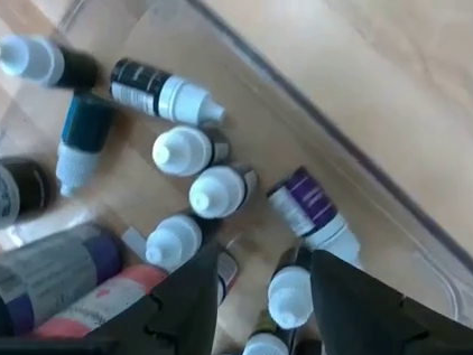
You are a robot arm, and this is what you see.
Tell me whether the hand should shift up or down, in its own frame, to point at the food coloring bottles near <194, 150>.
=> You'd move up.
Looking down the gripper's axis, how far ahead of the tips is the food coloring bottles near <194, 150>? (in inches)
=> About 1 inch.
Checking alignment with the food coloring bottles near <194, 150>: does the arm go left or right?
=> Left.
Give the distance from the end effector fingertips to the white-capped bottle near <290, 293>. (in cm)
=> About 2 centimeters.
